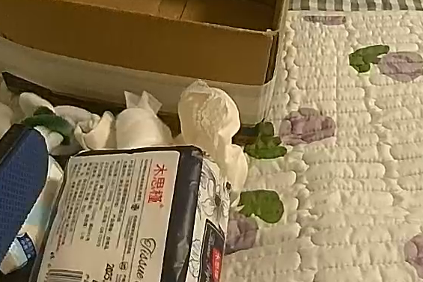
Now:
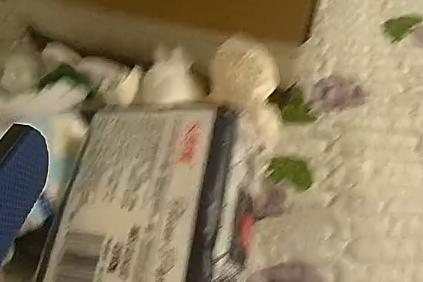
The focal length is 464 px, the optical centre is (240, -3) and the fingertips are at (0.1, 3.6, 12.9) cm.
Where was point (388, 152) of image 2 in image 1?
[356, 182]
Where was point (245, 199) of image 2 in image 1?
[213, 235]
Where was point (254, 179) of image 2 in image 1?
[223, 215]
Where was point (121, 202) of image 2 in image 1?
[97, 241]
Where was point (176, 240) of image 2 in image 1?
[148, 276]
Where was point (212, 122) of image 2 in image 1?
[179, 163]
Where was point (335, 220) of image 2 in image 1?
[303, 250]
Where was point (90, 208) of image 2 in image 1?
[68, 247]
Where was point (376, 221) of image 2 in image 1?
[344, 250]
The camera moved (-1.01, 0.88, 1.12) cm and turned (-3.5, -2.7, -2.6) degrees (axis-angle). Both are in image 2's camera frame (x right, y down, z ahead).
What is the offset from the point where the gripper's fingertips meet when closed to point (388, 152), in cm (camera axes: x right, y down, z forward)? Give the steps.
Match in image 1: (356, 182)
Lens distortion: too large to triangulate
Estimated depth ≈ 27.3 cm
Right of the camera ≈ 9.4 cm
Down from the camera ≈ 9.9 cm
From the fingertips = (right, down, depth) - fingertips = (9.4, 9.9, 27.3) - (0.1, 3.6, 12.9) = (9.3, 6.3, 14.4) cm
Between the fingers? no
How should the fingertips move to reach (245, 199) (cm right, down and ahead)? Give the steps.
Match in image 1: (213, 235)
Lens distortion: too large to triangulate
Estimated depth ≈ 19.1 cm
Right of the camera ≈ 0.2 cm
Down from the camera ≈ 8.9 cm
From the fingertips = (right, down, depth) - fingertips = (0.2, 8.9, 19.1) - (0.1, 3.6, 12.9) = (0.1, 5.3, 6.2) cm
Between the fingers? no
